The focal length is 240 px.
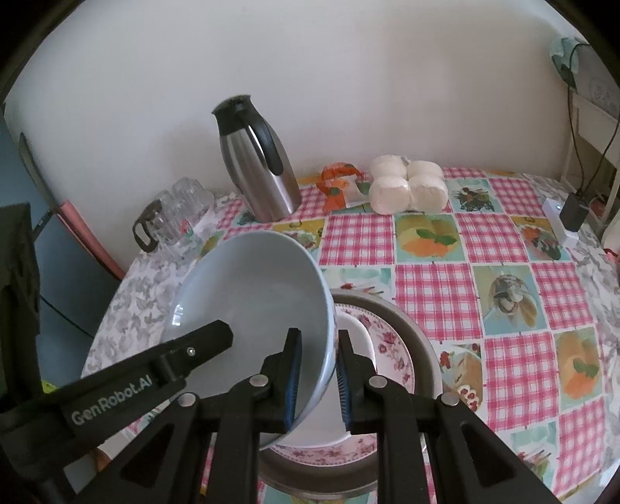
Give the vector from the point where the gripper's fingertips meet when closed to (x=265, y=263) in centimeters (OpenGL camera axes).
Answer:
(-3.0, 4.2, -0.8)

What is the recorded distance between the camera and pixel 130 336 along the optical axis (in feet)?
1.345

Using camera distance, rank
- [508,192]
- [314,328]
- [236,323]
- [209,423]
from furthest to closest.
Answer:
[508,192]
[236,323]
[314,328]
[209,423]

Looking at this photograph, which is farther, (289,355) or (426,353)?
(426,353)

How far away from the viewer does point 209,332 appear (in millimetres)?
124

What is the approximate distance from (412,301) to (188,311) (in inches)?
10.86

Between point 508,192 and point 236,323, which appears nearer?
point 236,323

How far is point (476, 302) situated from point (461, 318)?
0.037 m

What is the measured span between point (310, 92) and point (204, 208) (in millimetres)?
423

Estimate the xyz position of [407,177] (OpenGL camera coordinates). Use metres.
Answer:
(0.172, 0.175, -0.390)

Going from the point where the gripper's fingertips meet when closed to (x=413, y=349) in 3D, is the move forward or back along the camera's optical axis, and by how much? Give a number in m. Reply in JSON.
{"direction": "forward", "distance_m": 0.092}

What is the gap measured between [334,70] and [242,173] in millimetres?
313

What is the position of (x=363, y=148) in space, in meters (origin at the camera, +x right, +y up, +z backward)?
(0.121, 0.309, -0.525)

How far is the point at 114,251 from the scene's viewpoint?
1137mm

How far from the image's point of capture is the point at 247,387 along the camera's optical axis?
7.2cm

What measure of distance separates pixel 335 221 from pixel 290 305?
1.113 feet

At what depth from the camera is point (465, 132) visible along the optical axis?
1.358ft

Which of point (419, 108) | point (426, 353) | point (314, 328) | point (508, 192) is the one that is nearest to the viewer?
point (314, 328)

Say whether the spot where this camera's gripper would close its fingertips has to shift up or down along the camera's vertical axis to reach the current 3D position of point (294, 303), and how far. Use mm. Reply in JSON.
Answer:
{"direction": "up", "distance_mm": 19}

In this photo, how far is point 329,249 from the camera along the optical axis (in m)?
0.408

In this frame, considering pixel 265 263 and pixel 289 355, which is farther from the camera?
pixel 265 263

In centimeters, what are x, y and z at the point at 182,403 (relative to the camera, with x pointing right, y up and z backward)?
(-4.4, -4.3, -6.1)

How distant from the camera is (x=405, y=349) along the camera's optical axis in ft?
0.729

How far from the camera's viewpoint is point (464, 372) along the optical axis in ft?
0.748

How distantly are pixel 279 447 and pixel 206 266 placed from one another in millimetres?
182

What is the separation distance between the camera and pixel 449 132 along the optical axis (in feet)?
1.412

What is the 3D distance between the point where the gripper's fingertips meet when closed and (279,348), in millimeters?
22
